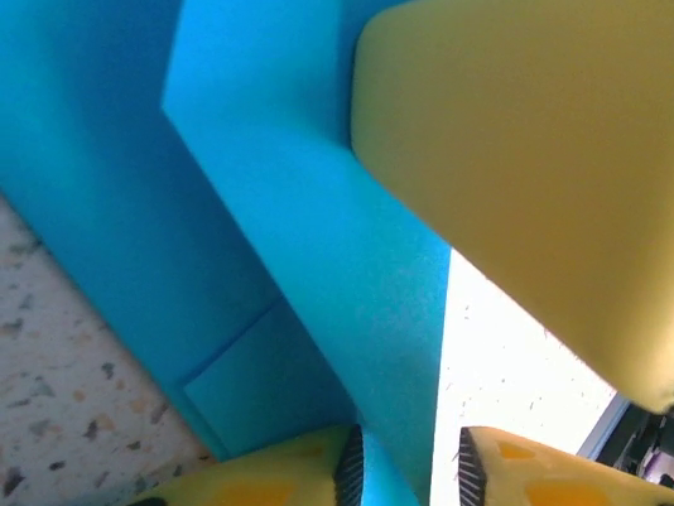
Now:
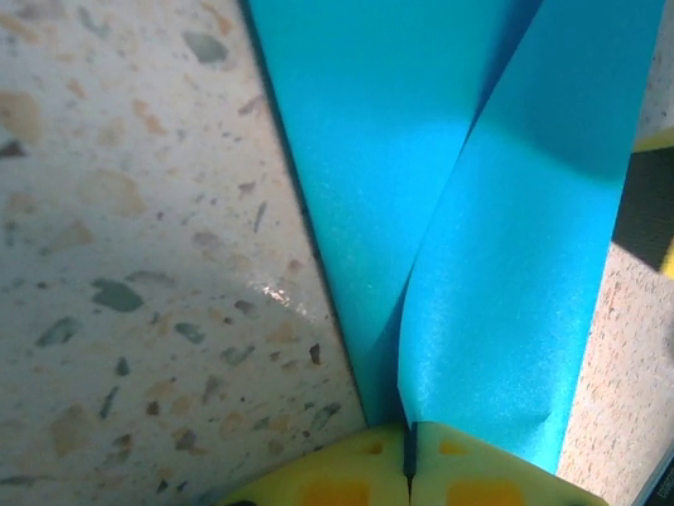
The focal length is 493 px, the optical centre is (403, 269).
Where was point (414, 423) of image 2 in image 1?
on the gripper
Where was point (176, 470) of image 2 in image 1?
moved
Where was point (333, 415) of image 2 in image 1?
moved
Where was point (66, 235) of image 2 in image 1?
out of view
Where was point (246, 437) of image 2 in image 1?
moved
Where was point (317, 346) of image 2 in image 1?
moved
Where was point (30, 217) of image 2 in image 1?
out of view
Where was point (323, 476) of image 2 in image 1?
on the gripper
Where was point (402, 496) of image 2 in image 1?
on the gripper
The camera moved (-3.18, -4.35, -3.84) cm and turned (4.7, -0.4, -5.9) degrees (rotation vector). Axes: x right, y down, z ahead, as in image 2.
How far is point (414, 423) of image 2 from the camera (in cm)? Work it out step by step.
Match in image 1: it moves with the camera, so can't triangulate
Depth by eye ≈ 8.7 cm
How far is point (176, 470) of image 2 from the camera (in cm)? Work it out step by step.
Match in image 1: it moved, so can't triangulate
Depth by eye ≈ 6.1 cm
